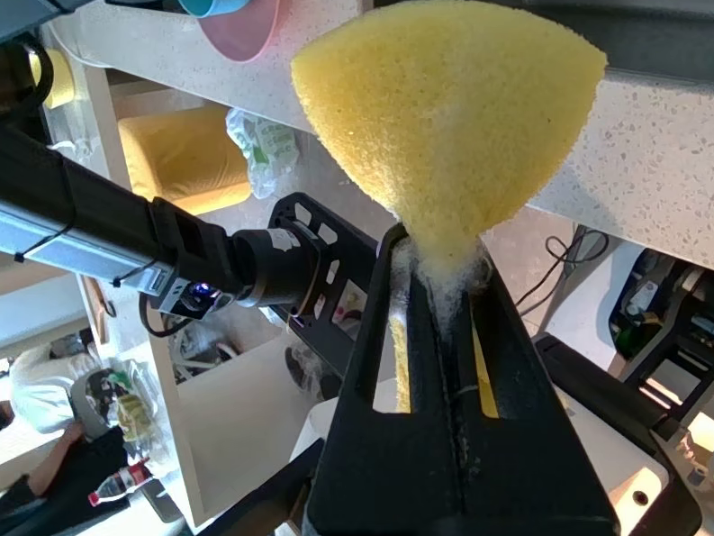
measured depth of the surface at (605,119): 35.5 cm.
measured depth of the surface at (230,375): 225.3 cm.
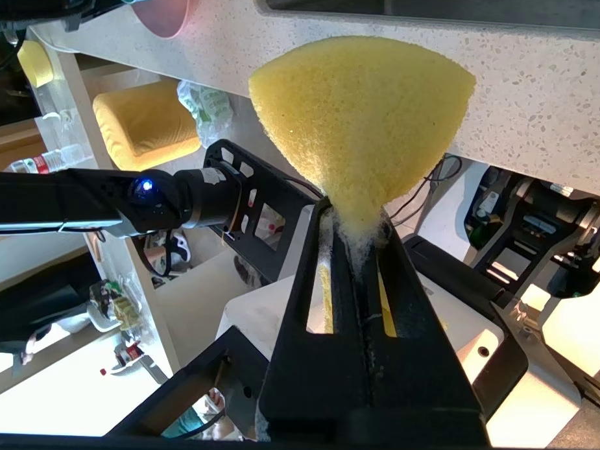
measured depth of the surface at (169,158): 233.0 cm.
measured depth of the surface at (47,94): 121.2 cm.
